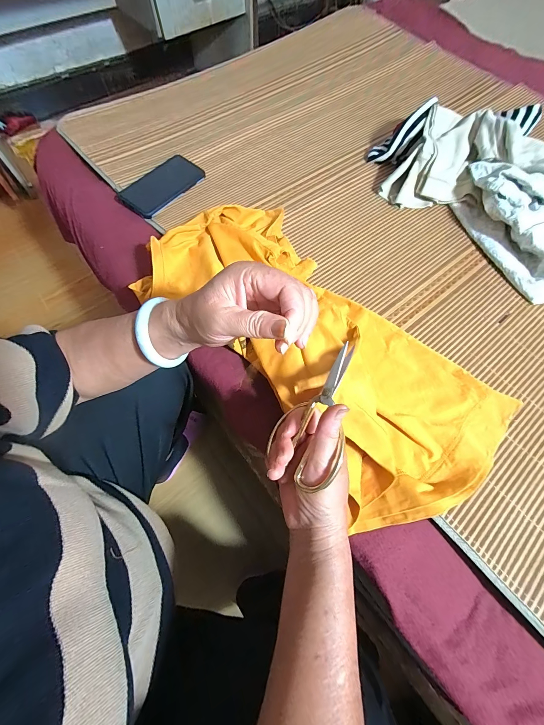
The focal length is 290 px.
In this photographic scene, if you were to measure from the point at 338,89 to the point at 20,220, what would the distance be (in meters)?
1.233

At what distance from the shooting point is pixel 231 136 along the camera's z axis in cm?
62.7

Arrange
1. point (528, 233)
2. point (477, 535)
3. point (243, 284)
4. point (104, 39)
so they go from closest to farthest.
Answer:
point (243, 284)
point (477, 535)
point (528, 233)
point (104, 39)

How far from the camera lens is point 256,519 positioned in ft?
2.275

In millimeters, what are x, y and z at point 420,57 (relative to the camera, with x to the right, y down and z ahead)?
(393, -805, 755)

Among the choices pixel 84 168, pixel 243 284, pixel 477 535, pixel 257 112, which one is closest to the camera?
pixel 243 284

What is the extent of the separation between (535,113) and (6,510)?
93.8cm

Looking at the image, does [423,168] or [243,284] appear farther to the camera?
[423,168]

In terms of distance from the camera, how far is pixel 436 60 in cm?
75.6

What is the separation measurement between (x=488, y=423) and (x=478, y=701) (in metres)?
0.275

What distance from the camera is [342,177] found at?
1.887ft

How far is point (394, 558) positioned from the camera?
0.312m

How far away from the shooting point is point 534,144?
507 millimetres

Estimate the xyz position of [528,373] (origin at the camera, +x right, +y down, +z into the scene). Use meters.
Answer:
(0.366, 0.016, 0.408)

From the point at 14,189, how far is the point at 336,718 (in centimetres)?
173.1

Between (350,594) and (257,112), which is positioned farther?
(257,112)

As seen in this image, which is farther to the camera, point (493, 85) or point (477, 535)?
point (493, 85)

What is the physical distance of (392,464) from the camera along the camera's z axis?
0.309m

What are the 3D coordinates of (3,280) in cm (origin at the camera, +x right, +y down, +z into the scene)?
(-94.8, -28.8, 100.9)

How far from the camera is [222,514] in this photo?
0.708m

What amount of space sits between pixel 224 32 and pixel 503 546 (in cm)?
201.1

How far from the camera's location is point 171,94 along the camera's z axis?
67.5cm

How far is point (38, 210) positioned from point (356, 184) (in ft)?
4.146
